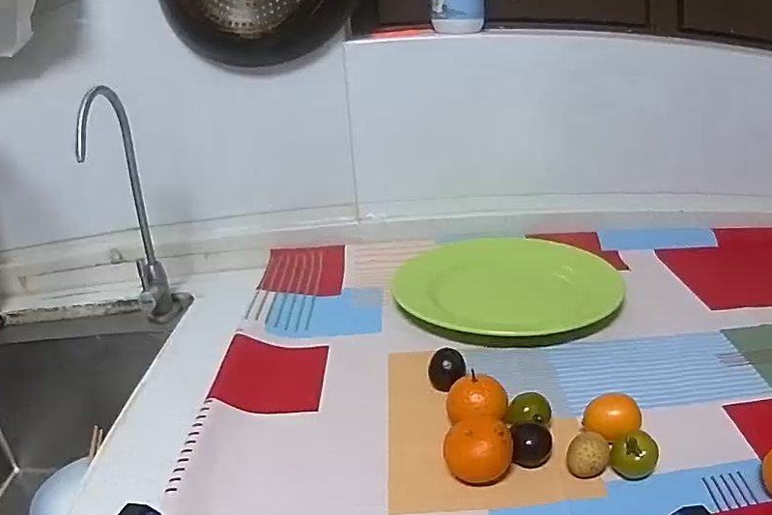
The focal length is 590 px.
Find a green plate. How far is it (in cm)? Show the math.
Pixel: (499, 289)
Endpoints: (392, 287), (623, 287)
Size in pixels = 623 - 392 = 231 px
Actual size ≈ 21.5 cm
Depth = focal length · actual size / size in pixels = 590 · 21.5 / 231 = 54.9 cm
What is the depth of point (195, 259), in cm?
66.6
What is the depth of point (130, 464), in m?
0.367
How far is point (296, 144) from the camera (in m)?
0.622
